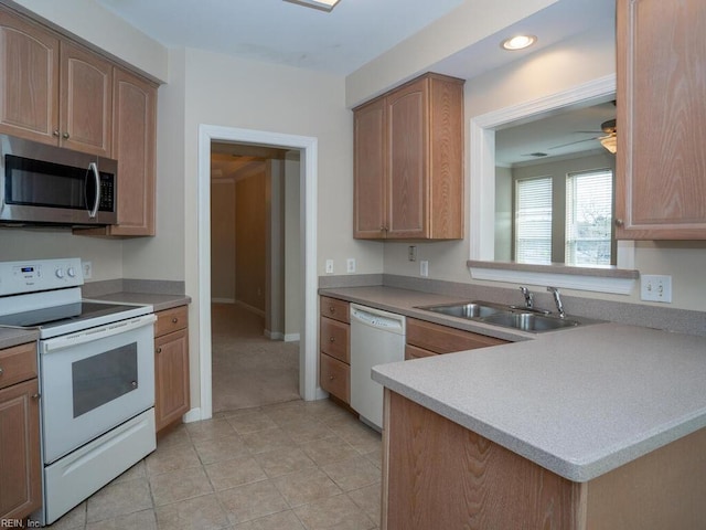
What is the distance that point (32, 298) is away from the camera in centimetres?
239

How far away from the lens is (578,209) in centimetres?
667

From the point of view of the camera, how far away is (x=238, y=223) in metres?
8.52

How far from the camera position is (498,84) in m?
2.75

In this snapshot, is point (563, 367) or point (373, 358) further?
point (373, 358)

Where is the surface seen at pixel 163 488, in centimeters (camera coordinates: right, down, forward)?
(-95, 113, 226)

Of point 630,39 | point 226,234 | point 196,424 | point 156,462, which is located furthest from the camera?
point 226,234

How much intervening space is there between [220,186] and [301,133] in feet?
19.1

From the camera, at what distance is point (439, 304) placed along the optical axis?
2697 millimetres

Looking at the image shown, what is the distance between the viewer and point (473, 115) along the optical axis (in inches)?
115

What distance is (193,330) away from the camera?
10.1 feet

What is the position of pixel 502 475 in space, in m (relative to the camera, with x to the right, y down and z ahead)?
(0.32, 0.45, 0.96)

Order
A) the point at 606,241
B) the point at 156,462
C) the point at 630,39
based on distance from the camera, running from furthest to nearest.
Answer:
the point at 606,241, the point at 156,462, the point at 630,39

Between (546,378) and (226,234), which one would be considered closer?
(546,378)

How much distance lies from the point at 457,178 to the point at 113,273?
250 centimetres

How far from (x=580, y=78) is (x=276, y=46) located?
6.29 ft

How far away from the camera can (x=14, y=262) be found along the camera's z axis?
231cm

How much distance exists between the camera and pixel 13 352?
180 cm

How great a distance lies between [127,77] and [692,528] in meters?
3.40

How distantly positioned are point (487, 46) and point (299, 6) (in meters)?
1.06

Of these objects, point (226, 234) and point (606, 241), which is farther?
point (226, 234)

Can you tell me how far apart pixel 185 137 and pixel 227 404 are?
1967mm

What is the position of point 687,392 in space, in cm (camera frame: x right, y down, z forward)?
(82, 31, 110)
